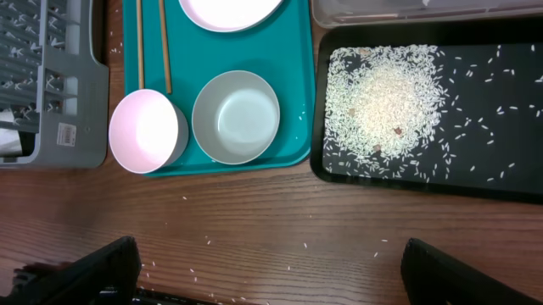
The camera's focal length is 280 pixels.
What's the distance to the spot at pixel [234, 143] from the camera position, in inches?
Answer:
Close to 15.1 inches.
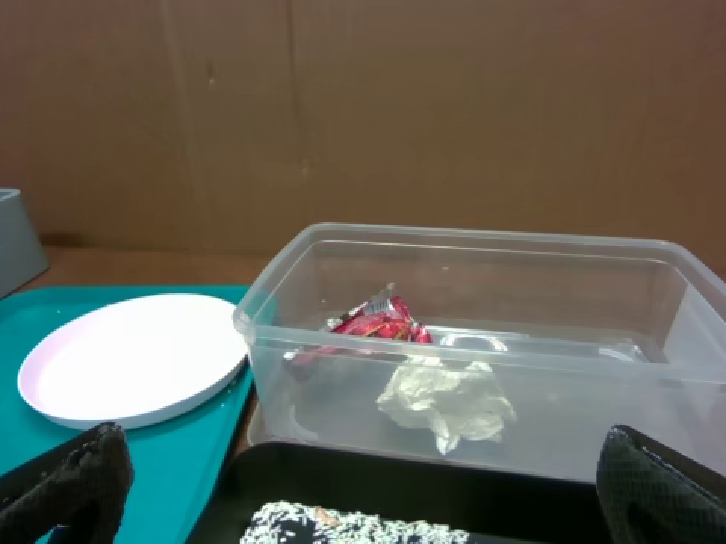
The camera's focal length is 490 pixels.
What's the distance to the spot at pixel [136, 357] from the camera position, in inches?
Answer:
Close to 17.0 inches.
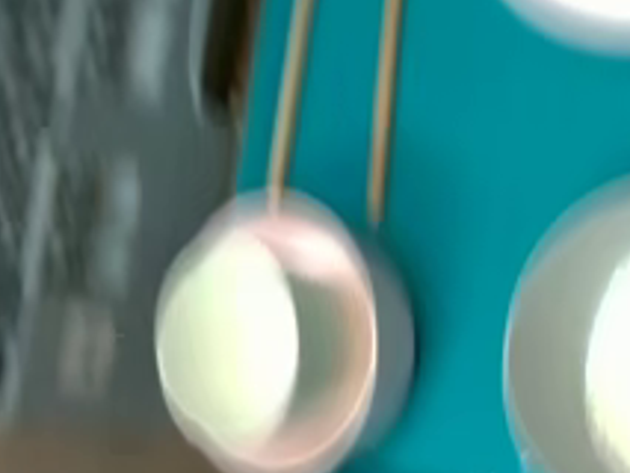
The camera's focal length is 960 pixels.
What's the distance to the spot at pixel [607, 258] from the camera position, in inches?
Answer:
Close to 13.7 inches.
